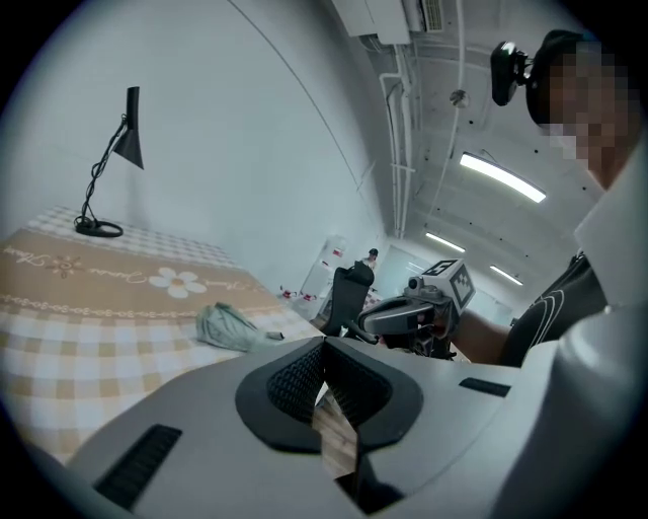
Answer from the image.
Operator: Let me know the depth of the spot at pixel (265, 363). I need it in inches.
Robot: 2.7 inches
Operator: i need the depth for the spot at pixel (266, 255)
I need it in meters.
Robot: 1.339 meters
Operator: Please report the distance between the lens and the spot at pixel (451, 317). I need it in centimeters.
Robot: 17.2 centimeters
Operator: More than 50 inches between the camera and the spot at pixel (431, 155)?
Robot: Yes
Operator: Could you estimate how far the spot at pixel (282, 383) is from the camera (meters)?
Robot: 0.063 meters
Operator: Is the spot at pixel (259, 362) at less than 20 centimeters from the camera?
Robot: Yes
